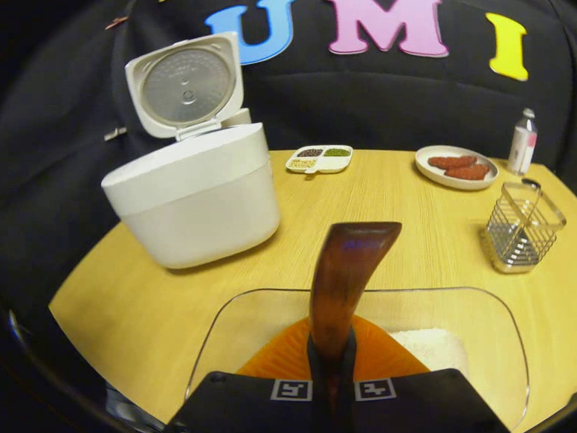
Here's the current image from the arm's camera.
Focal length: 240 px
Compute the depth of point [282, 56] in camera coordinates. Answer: 57.8 cm
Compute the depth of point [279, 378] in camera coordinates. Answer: 7.2 cm
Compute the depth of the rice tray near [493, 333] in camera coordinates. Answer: 14.9 cm
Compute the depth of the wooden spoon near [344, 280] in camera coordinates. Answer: 8.8 cm
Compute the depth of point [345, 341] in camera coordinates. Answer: 9.5 cm
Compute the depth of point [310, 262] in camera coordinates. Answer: 31.1 cm
